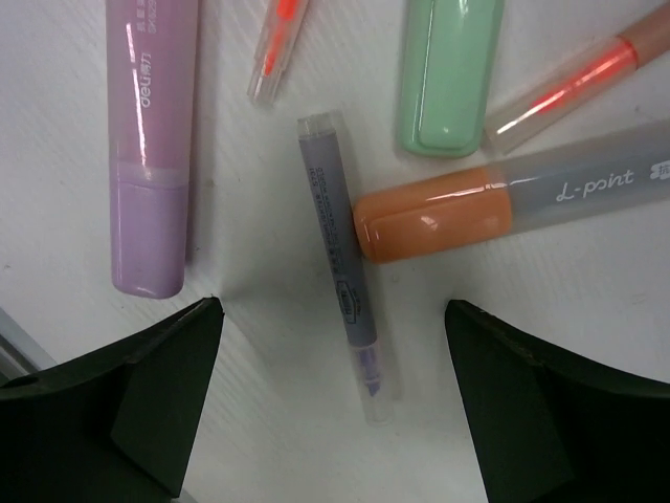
Q1. If a vertical crop line were drawn between the pink-purple marker near x=153, y=148 and the green marker near x=449, y=68, which side, right or left, should you keep to retain the pink-purple marker near x=153, y=148?
A1. left

Q2. If the pink-purple marker near x=153, y=148 is to end up where the green marker near x=449, y=68 is now, must it go right or left in the camera view?
A2. right

Q3. If the photo were read like a map with north at the top, which of the green marker near x=449, y=68 or the orange marker near x=441, y=216 would be further north?
A3. the green marker

